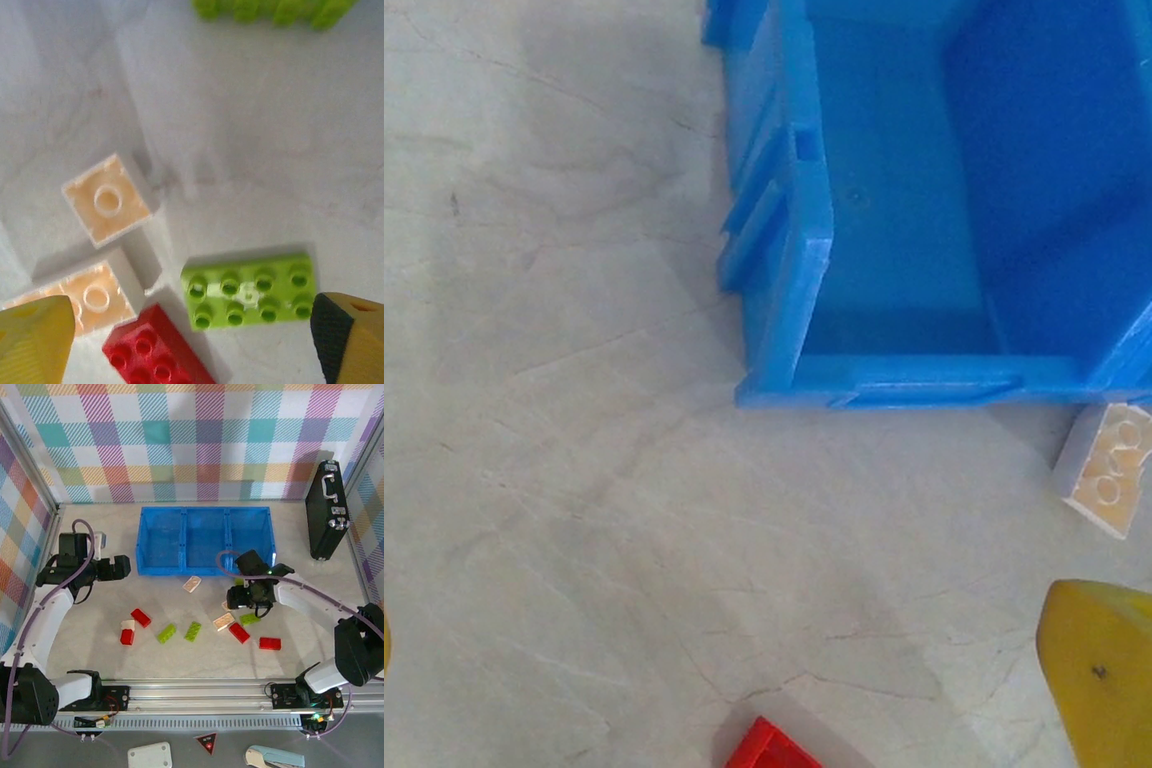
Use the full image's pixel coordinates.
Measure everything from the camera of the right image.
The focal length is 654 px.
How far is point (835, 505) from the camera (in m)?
0.291
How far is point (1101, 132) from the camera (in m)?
0.269
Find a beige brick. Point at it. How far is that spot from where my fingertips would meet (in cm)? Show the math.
Where the fingertips would meet: pixel (711, 618), depth ≈ 9.3 cm
Beige brick: pixel (1111, 468), depth ≈ 30.2 cm
Forward = object depth - fingertip depth = 30.2 - 9.3 = 20.9 cm
Right of the fingertips ≈ 18.9 cm
Down from the fingertips ≈ 1.0 cm
Straight-line distance = sqrt(forward^2 + right^2 + down^2) = sqrt(20.9^2 + 18.9^2 + 1.0^2) = 28.2 cm
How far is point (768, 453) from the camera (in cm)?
29.1
